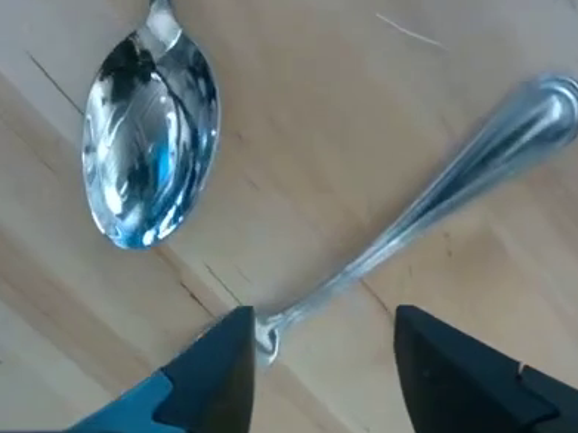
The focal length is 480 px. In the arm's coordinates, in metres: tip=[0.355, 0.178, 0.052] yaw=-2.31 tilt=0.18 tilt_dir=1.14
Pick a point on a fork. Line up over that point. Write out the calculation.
Fork: at (411, 223)
Going straight down, the gripper lands at: (353, 231)
Gap right in the picture ≈ 0.019 m
Gap up in the picture ≈ 0.004 m
Picture right, in the arm's axes = (cos(yaw), sin(yaw)) = (cos(-2.31), sin(-2.31)) = (-0.674, -0.739)
Picture up, in the arm's axes = (-sin(yaw), cos(yaw)) = (0.739, -0.674)
Move = gap right × picture right + gap up × picture up = 0.019 × (-0.674, -0.739) + 0.004 × (0.739, -0.674) = (-0.010, -0.017) m
Goal = tip + move = (0.355, 0.178) + (-0.010, -0.017) = (0.345, 0.161) m
Length of the move = √((-0.010)² + (-0.017)²) = 0.01972 m
Lined up already (within 0.02 m)? 0.01972 < 0.02, so yes
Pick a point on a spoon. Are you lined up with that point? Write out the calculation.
Spoon: at (148, 135)
Going straight down, the gripper lands at: (353, 231)
Gap right in the picture ≈ -0.061 m
Gap up in the picture ≈ 0.035 m
Picture right, in the arm's axes = (cos(yaw), sin(yaw)) = (cos(-2.31), sin(-2.31)) = (-0.674, -0.739)
Picture up, in the arm's axes = (-sin(yaw), cos(yaw)) = (0.739, -0.674)
Move = gap right × picture right + gap up × picture up = -0.061 × (-0.674, -0.739) + 0.035 × (0.739, -0.674) = (0.067, 0.021) m
Goal = tip + move = (0.355, 0.178) + (0.067, 0.021) = (0.422, 0.199) m
Length of the move = √(0.067² + 0.021²) = 0.070 m
Lined up (within 0.02 m)? 0.070 ≥ 0.02, so no
